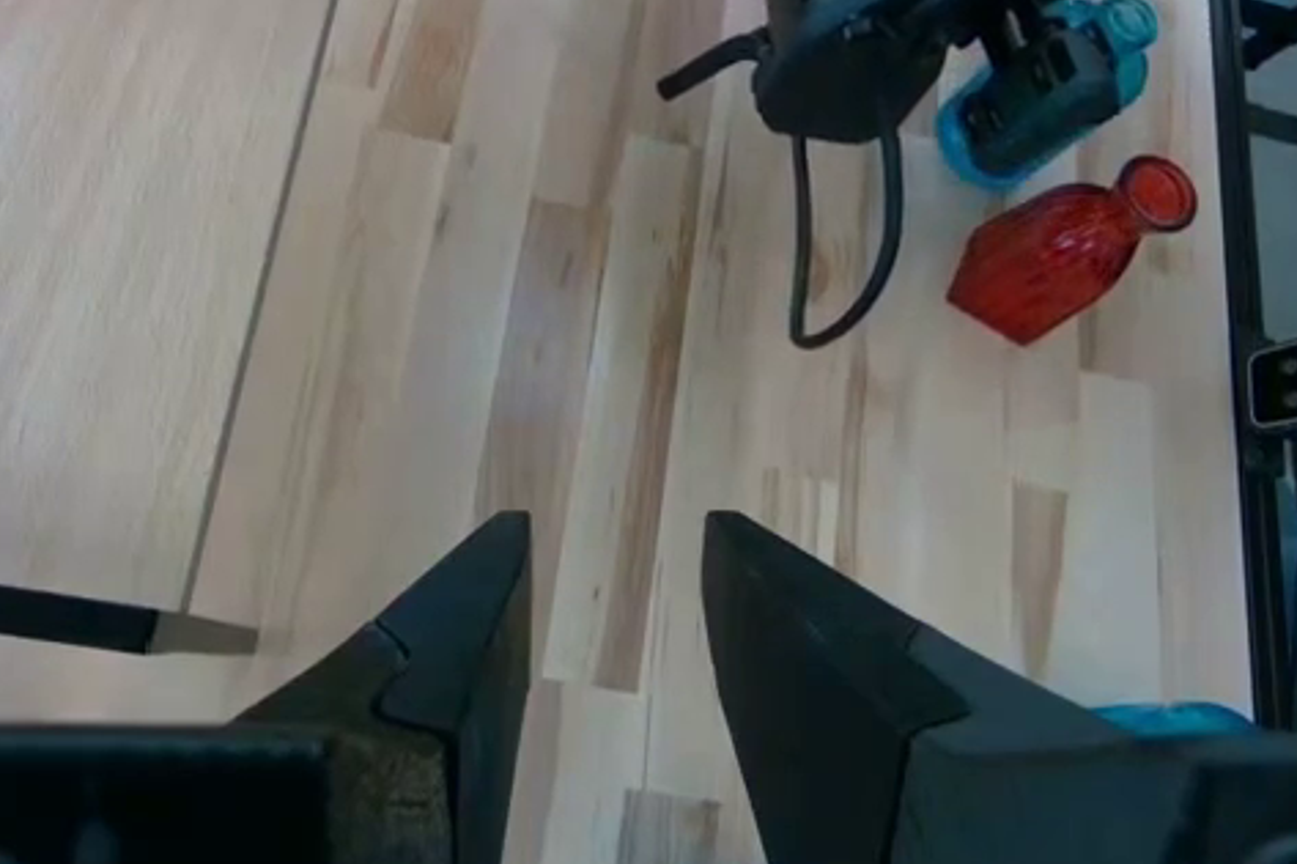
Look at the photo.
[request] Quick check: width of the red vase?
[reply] 55 mm
